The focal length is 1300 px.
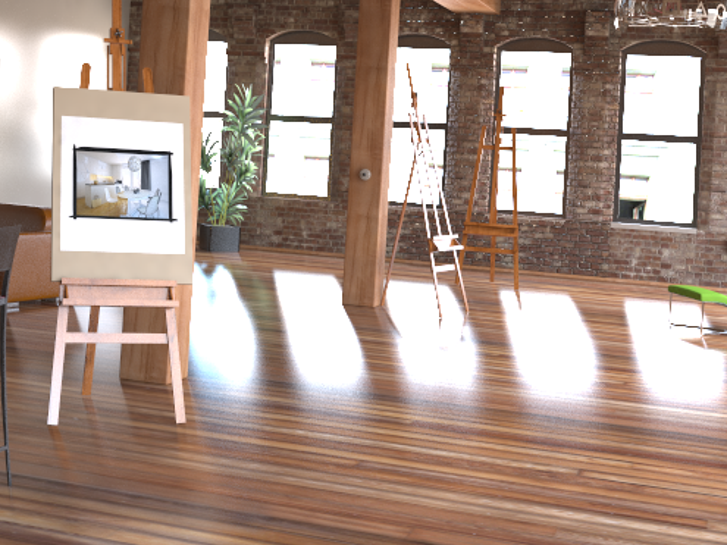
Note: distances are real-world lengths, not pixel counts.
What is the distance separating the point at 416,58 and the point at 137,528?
40.3ft

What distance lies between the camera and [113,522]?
4.59 meters

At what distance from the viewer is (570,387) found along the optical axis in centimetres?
811

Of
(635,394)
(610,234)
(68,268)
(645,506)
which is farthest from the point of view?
(610,234)

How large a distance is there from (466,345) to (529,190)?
6.74 m

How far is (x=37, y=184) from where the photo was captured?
49.4 ft

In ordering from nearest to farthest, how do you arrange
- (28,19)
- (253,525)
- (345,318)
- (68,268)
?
1. (253,525)
2. (68,268)
3. (345,318)
4. (28,19)

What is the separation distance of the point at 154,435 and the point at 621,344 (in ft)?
16.9

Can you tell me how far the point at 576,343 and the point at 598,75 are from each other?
244 inches

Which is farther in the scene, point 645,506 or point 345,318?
point 345,318

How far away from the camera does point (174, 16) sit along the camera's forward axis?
699 centimetres

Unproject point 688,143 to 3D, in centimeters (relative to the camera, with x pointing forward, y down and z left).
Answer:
(1543, -152, -375)

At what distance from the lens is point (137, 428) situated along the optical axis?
606cm

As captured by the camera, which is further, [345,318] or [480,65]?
[480,65]

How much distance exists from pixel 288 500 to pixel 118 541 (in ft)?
2.83

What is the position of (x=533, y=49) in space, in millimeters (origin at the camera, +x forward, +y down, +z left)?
(15795, -2701, -2059)

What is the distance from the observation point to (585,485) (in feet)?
18.7

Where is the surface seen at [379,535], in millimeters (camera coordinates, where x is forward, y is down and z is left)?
(4721, 912, -49)

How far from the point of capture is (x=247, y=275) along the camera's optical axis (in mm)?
13353

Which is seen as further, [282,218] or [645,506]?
[282,218]

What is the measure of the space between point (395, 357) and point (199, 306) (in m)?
2.46

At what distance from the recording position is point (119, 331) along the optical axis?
8.96 m

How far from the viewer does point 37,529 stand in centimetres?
443
